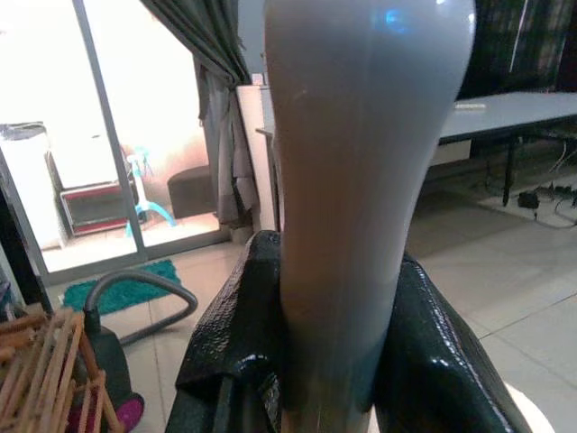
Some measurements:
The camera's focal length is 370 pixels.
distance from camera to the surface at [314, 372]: 66 millimetres.
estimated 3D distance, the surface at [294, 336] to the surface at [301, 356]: 4 millimetres.
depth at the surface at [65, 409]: 567 millimetres.
